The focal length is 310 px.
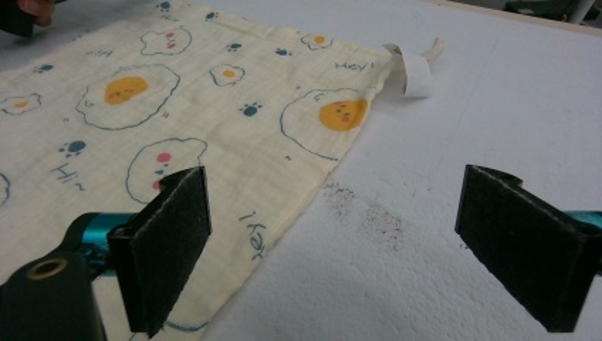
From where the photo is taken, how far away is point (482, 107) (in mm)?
219

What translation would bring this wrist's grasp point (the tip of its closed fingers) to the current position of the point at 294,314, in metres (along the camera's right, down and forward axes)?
(-0.011, 0.055, 0.018)

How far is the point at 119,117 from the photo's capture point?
0.225 metres

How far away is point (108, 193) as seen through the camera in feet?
0.581

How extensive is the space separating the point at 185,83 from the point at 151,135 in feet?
0.209

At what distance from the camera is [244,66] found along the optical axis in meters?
0.266

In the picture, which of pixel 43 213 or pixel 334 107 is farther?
pixel 334 107

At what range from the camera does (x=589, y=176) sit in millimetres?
175

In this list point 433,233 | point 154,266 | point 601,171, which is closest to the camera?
point 154,266

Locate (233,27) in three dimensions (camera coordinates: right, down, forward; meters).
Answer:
(-0.069, -0.147, 0.317)

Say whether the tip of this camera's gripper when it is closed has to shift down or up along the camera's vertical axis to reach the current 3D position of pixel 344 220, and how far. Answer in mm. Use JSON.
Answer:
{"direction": "down", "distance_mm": 20}

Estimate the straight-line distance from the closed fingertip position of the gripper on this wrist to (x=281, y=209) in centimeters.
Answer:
5.9

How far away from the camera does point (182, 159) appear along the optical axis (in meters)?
0.194

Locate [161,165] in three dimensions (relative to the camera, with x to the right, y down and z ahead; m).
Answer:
(-0.086, -0.003, 0.191)

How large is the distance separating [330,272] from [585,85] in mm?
248

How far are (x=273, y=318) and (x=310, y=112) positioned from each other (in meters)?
0.139

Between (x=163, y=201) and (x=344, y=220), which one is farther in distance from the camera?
(x=344, y=220)

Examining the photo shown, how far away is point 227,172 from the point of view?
0.608ft

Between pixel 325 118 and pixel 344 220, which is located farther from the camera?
pixel 325 118

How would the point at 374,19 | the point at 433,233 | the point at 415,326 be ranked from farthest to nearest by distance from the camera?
1. the point at 374,19
2. the point at 433,233
3. the point at 415,326

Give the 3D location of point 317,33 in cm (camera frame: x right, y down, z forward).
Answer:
(1.6, -13.4, 30.1)

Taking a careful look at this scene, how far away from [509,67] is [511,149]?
10.3 cm

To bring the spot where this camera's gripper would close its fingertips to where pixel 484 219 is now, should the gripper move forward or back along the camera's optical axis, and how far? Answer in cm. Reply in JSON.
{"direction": "back", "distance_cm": 2.7}

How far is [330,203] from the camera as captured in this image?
168 mm

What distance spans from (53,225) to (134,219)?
0.135m

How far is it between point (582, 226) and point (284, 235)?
0.382ft

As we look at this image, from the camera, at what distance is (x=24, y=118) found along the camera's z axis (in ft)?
0.744
